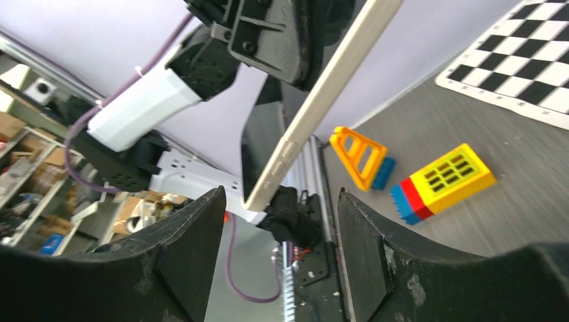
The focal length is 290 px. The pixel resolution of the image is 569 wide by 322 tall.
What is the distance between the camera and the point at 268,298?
1.997ft

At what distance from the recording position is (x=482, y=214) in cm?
40.1

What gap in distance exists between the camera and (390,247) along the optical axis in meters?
0.075

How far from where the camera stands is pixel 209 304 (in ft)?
2.457

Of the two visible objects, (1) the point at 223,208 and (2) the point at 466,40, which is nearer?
(1) the point at 223,208

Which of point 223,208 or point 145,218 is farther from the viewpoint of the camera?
point 145,218

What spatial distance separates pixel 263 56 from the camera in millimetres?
169

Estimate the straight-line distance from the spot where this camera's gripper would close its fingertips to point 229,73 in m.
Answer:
0.188

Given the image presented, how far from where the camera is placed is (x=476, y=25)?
632 mm

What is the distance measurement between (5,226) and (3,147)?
85.0 centimetres

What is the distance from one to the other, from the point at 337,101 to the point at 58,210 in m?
3.818

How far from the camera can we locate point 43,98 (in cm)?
65.2

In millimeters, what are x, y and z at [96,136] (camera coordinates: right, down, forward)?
(-256, -34, 387)

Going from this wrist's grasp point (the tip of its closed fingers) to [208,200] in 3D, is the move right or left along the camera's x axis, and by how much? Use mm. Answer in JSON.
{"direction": "left", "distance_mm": 29}

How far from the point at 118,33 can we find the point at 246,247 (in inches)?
23.08

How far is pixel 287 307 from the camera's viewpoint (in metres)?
0.554

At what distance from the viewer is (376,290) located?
0.085 m

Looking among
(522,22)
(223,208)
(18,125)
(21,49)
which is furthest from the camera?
(18,125)

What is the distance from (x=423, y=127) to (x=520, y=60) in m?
0.185

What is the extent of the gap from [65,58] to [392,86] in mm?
780

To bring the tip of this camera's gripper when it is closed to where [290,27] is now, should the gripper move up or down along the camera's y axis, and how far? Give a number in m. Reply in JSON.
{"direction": "up", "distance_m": 0.084}

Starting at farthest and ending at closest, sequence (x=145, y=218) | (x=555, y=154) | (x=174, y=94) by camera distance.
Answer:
(x=145, y=218)
(x=555, y=154)
(x=174, y=94)

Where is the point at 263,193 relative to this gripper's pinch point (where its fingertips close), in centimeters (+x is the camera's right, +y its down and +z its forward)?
(-1.0, 0.1, 1.4)

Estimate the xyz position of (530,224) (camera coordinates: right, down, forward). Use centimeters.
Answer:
(30.3, 7.7, 35.6)

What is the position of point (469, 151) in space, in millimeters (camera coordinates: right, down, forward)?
(273, -15, 429)

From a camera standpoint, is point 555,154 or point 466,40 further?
point 466,40

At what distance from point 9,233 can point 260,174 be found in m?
4.074
